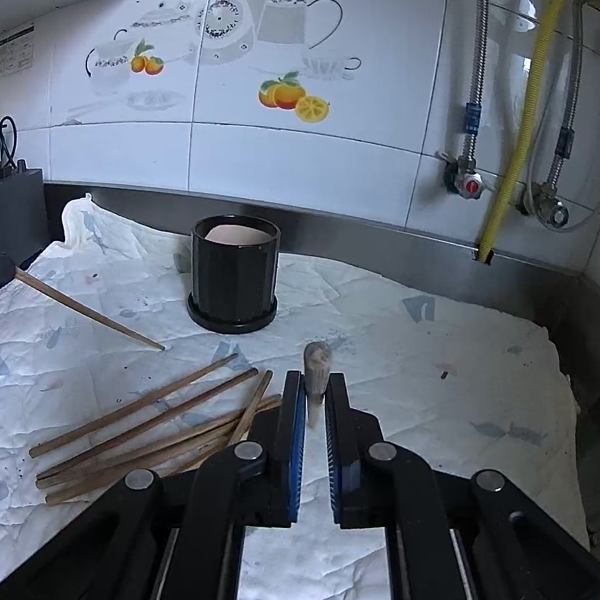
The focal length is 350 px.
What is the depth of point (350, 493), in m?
0.063
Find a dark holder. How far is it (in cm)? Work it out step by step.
Pixel: (231, 299)
Endpoints: (192, 272), (275, 276)
Size in pixels = sqrt((275 - 192)**2 + (276 - 272)**2) = 83 px
True size ~ 9.6 cm
Depth = focal length * true size / size in pixels = 350 * 9.6 / 83 = 40.5 cm
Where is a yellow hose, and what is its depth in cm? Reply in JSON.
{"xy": [521, 142], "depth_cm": 37.6}
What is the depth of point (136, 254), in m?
0.522
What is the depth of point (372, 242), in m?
0.478
